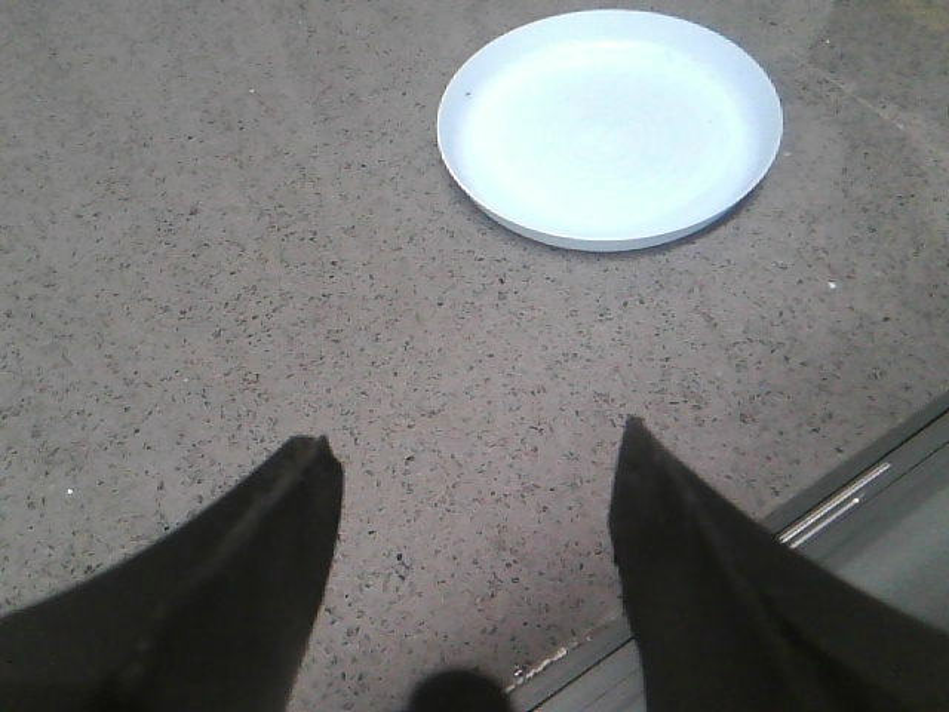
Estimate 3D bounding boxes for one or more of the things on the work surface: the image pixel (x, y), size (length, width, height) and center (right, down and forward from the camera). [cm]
white plate: [608, 129]; [17.5, 17.4, 1.8]; [7.1, -12.9, 40.2] cm

